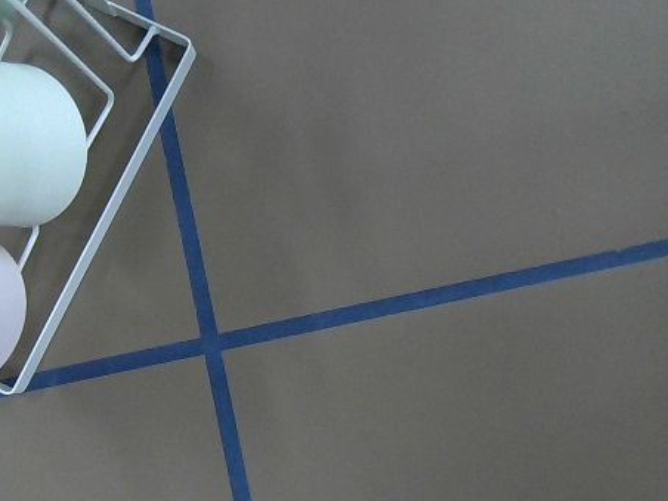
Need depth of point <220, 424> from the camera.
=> 377 millimeters, roughly.
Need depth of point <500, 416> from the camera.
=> 377 millimeters, roughly.
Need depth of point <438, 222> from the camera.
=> 394 millimeters, roughly.
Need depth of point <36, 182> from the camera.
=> 288 millimeters, roughly.
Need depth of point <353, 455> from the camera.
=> 374 millimeters, roughly.
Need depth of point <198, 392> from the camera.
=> 380 millimeters, roughly.
